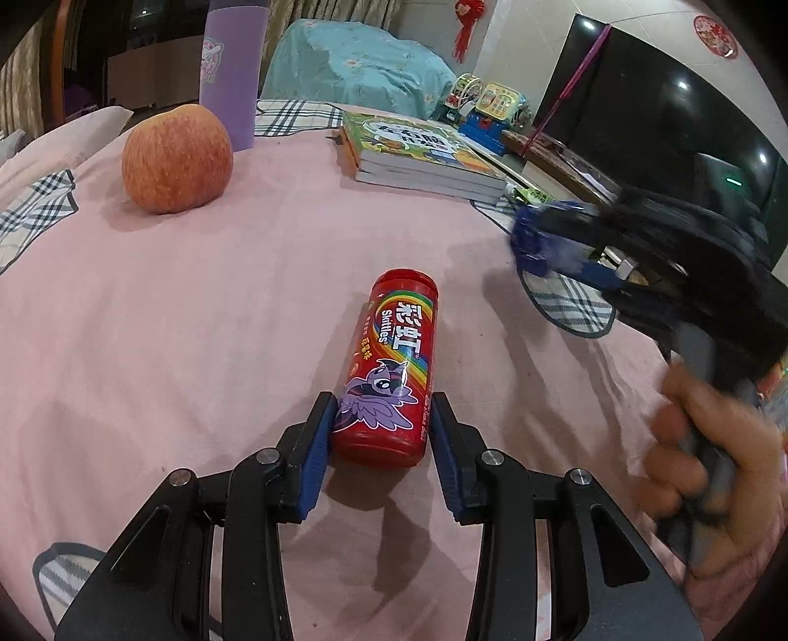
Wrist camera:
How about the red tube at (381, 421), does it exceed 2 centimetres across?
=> yes
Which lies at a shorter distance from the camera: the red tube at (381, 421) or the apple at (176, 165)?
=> The red tube.
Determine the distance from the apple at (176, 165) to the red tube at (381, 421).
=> About 20.2 centimetres.
